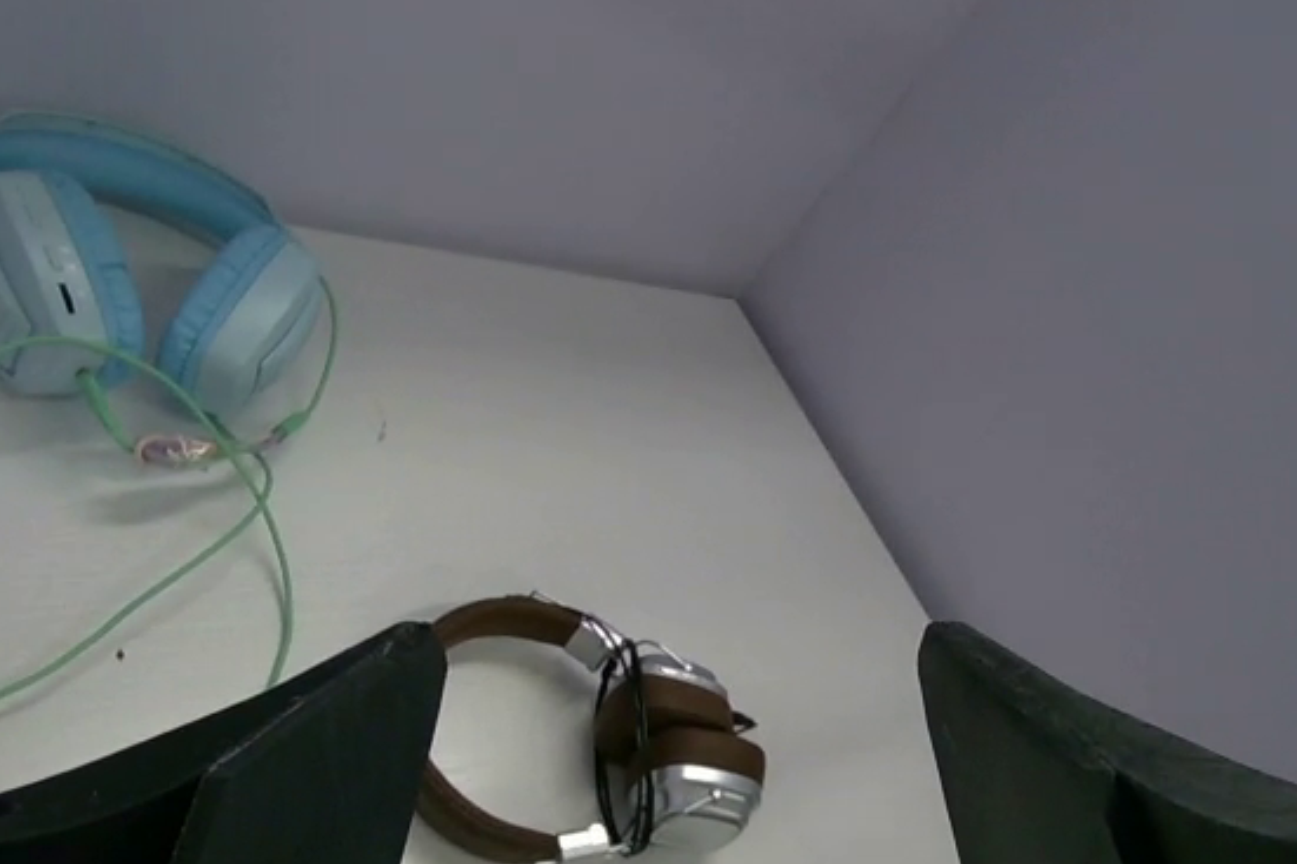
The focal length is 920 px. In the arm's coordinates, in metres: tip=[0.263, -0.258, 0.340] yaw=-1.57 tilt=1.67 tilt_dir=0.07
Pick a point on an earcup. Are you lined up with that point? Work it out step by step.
Earcup: pixel (97, 243)
Spot straight below the gripper: below the image
Gap right in the image ≈ -0.192 m
Gap up in the image ≈ 0.313 m
Image right, in the arm's axes = (cos(yaw), sin(yaw)) = (cos(-1.57), sin(-1.57)) = (0.001, -1.000)
Image up, in the arm's axes = (-sin(yaw), cos(yaw)) = (1.000, 0.001)
Move = gap right × image right + gap up × image up = -0.192 × (0.001, -1.000) + 0.313 × (1.000, 0.001) = (0.313, 0.192) m
Target = tip + move = (0.263, -0.258) + (0.313, 0.192) = (0.576, -0.066) m
Length of the move = √(0.313² + 0.192²) = 0.367 m
Lined up (within 0.02 m)? 0.367 ≥ 0.02, so no
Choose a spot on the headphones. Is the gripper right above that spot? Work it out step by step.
Headphones: pixel (667, 726)
Spot straight below the gripper: below the image
Gap right in the image ≈ 0.154 m
Gap up in the image ≈ 0.193 m
Image right, in the arm's axes = (cos(yaw), sin(yaw)) = (cos(-1.57), sin(-1.57)) = (0.001, -1.000)
Image up, in the arm's axes = (-sin(yaw), cos(yaw)) = (1.000, 0.001)
Move = gap right × image right + gap up × image up = 0.154 × (0.001, -1.000) + 0.193 × (1.000, 0.001) = (0.193, -0.154) m
Target = tip + move = (0.263, -0.258) + (0.193, -0.154) = (0.456, -0.412) m
Length of the move = √(0.193² + (-0.154)²) = 0.247 m
Lined up (within 0.02 m)? 0.247 ≥ 0.02, so no
